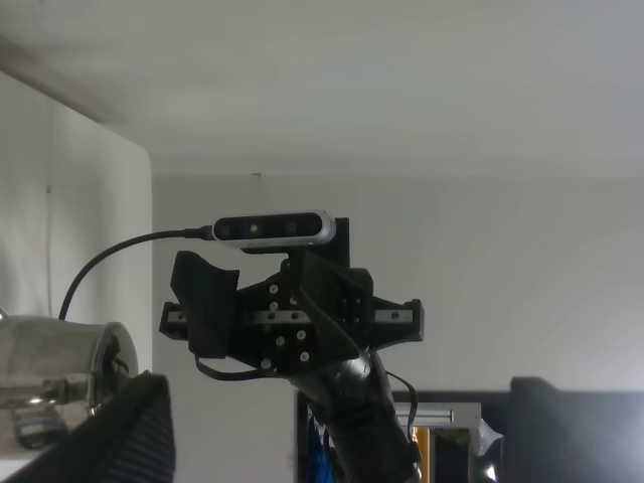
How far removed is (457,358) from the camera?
859 millimetres

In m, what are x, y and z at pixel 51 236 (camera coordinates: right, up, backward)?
(-0.222, 0.007, -0.496)

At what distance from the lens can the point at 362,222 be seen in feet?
2.773

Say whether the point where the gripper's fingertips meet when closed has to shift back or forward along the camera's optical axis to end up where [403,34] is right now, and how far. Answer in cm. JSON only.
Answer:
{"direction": "forward", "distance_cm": 32.1}

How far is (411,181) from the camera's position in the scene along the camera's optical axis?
0.849 metres

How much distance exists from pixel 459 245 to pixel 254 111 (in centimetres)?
38.6

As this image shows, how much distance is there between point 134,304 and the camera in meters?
0.684

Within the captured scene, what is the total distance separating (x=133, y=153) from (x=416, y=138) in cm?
32.3

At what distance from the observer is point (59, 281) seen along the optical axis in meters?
0.509

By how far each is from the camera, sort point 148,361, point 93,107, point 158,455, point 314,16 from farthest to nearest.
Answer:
1. point 148,361
2. point 93,107
3. point 314,16
4. point 158,455

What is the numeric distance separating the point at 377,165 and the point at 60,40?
1.421 feet

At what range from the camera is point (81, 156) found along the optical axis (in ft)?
1.829

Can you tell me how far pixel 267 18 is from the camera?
0.423 metres

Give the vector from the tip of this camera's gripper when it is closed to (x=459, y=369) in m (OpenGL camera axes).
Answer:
(0.182, -0.144, -0.736)

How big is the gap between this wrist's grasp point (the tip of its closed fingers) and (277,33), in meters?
0.371

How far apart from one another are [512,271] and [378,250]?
7.54 inches

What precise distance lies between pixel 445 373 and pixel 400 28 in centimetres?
55.1

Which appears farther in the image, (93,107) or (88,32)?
(93,107)

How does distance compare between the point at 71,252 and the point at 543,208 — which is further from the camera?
the point at 543,208

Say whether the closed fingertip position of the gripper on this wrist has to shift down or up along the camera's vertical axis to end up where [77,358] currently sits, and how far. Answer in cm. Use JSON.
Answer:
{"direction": "down", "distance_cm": 3.7}

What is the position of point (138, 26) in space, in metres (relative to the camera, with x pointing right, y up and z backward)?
(-0.134, 0.155, -0.436)

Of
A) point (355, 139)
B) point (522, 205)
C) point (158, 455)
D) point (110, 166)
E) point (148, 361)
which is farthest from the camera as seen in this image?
point (522, 205)

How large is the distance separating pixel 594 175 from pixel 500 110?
1.123 feet

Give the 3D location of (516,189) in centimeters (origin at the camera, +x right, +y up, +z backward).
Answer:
(26.4, 7.8, -85.7)

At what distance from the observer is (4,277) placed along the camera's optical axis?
421 millimetres

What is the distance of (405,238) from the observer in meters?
0.849

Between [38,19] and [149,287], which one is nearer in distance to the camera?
[38,19]
